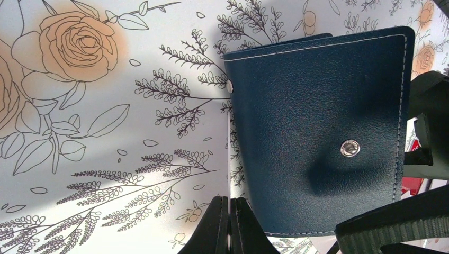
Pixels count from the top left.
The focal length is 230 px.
### Would someone who claims the round metal snap stud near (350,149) lies right of the image centre be mistaken?
no

### Which direction, right or left, do you sweep the round metal snap stud to get it closer to the gripper, as the camera sees it?
left

### Which way should the card holder near (322,85) be pushed to move it toward the nearest side edge of the photo, left or right?
right

### If a printed copy of the photo were rotated by 180 degrees twice, where would the card holder near (322,85) be, left or right?
right

